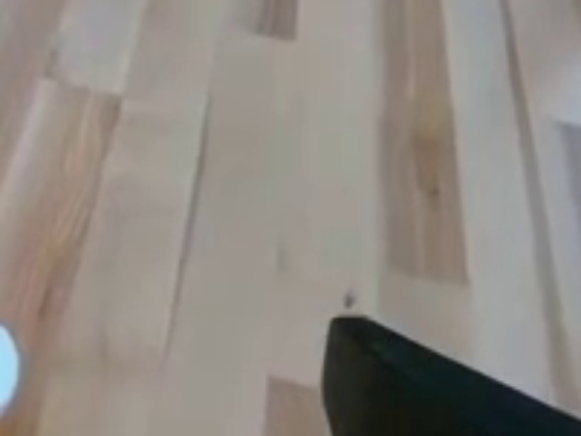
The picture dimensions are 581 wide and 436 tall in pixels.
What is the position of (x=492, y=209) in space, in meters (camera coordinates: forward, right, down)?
(0.508, 0.096, -0.005)

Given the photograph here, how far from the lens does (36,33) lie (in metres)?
0.495

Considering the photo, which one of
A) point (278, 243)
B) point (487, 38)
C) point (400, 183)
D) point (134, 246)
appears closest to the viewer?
point (134, 246)

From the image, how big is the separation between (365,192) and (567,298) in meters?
0.103

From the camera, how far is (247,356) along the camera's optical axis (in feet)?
1.320

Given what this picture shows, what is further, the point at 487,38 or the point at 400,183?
the point at 487,38

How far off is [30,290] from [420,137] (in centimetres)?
23.7

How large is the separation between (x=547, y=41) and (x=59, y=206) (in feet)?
1.113

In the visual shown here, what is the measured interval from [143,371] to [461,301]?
15.8 cm

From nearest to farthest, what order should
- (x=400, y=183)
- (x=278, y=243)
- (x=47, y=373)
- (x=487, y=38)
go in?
1. (x=47, y=373)
2. (x=278, y=243)
3. (x=400, y=183)
4. (x=487, y=38)

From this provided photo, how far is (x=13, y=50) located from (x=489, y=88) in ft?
0.893

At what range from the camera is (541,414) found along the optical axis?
0.286 ft

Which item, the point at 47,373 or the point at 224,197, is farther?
the point at 224,197

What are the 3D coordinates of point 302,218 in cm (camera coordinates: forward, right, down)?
(46.5, 0.3, 0.0)

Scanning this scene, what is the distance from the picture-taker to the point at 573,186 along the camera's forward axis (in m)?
0.538

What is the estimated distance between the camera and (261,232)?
45.0cm

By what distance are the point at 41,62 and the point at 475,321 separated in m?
0.247

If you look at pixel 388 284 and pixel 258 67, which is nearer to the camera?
pixel 388 284

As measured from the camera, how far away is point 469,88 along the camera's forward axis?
57.1 centimetres

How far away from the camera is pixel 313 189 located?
479mm

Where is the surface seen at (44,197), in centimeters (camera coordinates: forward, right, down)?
(42.3, -11.3, -0.9)

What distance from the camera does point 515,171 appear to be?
53.3cm

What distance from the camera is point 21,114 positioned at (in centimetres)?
45.3
